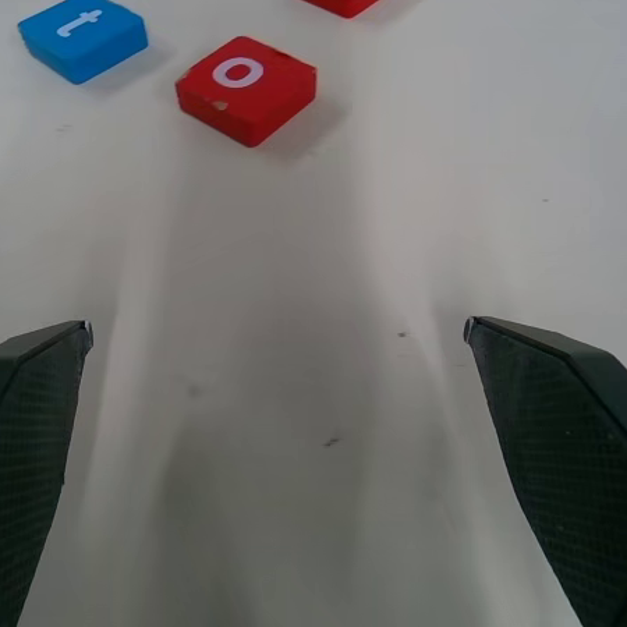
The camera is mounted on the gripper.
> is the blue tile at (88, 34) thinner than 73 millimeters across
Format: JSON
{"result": true}
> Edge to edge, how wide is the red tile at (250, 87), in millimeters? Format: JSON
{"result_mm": 34}
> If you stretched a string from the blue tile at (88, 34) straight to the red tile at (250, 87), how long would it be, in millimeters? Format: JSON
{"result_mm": 62}
